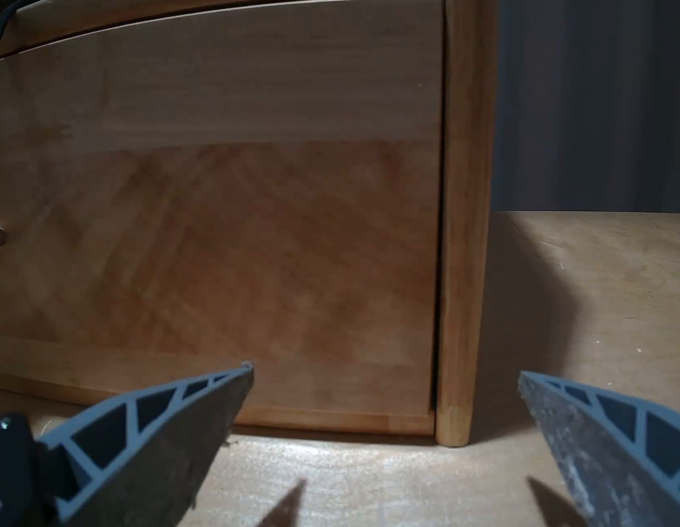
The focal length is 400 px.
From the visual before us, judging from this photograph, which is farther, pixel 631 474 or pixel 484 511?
pixel 484 511

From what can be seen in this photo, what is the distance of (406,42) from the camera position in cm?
9.9

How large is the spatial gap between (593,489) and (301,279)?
0.098 m

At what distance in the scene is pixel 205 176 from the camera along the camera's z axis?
0.408 feet

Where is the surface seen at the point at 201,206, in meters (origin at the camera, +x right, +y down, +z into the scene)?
(-0.044, -0.018, 0.129)

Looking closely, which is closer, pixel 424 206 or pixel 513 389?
pixel 424 206

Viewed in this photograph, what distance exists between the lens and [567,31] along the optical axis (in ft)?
2.531

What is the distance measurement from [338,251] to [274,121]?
0.139ft

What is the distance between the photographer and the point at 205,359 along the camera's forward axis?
6.08 inches

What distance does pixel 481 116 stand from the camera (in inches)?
4.15

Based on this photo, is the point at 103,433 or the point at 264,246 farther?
the point at 264,246

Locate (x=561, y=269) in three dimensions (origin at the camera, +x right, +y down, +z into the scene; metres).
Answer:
(0.174, 0.005, 0.295)

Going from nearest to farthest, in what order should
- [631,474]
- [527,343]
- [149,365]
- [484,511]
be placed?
[631,474], [484,511], [149,365], [527,343]

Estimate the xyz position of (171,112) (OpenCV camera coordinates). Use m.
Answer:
(-0.051, -0.045, 0.118)

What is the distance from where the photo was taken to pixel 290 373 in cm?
15.0

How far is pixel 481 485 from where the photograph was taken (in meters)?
0.132

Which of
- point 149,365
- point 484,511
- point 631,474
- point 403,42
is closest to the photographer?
point 631,474

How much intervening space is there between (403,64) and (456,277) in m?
0.064

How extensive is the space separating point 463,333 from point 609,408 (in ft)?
0.189

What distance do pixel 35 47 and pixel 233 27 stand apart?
0.245 ft

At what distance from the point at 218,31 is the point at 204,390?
0.094 meters

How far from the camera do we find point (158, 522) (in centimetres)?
7.4

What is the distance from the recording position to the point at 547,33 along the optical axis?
781 millimetres
